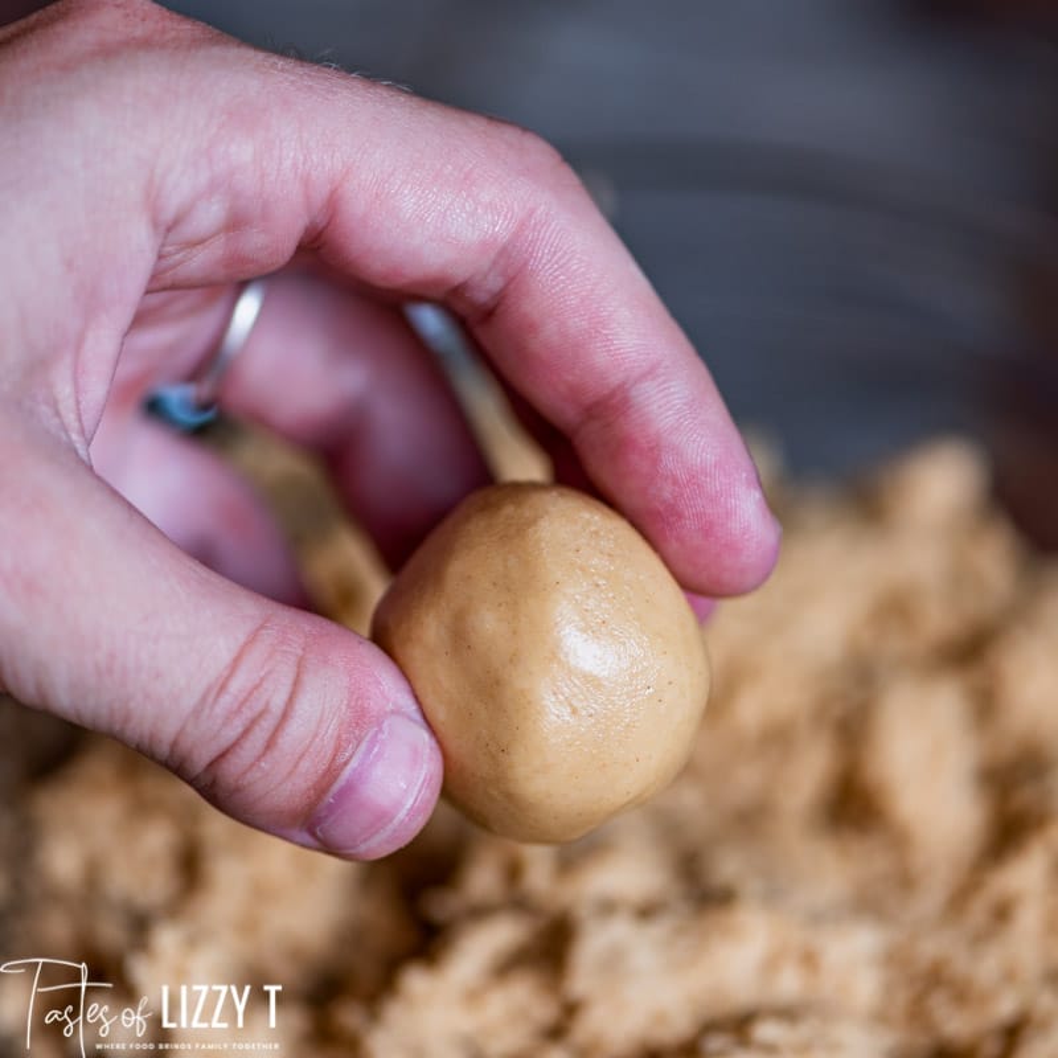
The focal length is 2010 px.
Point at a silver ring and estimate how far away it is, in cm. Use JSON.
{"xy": [212, 373], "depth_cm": 23.3}
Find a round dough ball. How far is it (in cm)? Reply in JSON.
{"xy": [546, 659], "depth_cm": 18.0}
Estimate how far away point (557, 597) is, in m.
0.182
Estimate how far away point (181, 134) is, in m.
0.168
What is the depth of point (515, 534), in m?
0.186
